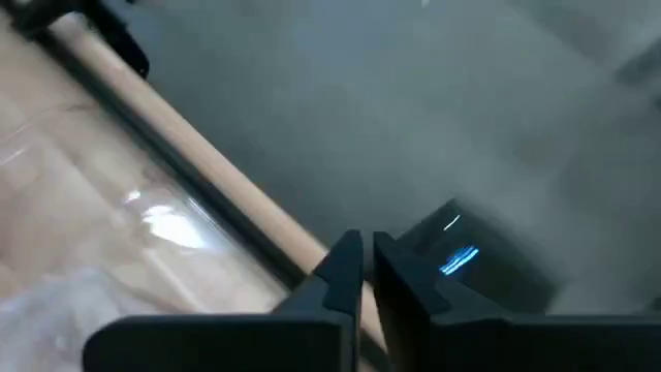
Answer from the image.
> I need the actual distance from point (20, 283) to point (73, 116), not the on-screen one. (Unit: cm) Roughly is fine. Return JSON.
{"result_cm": 15}
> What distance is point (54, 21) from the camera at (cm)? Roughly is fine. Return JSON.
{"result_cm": 32}
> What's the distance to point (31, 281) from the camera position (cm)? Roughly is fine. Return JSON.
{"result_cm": 27}
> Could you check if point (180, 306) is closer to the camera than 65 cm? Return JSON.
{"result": true}
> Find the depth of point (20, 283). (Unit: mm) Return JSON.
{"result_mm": 265}
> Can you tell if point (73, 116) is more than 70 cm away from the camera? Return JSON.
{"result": false}
